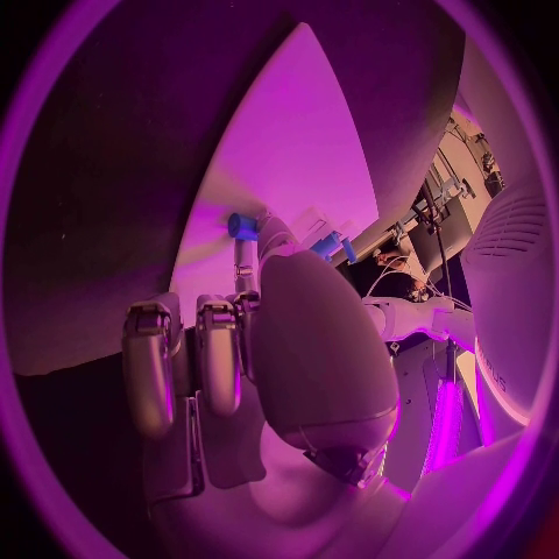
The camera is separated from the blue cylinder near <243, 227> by 10.5 cm.
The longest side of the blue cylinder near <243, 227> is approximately 2.0 cm.
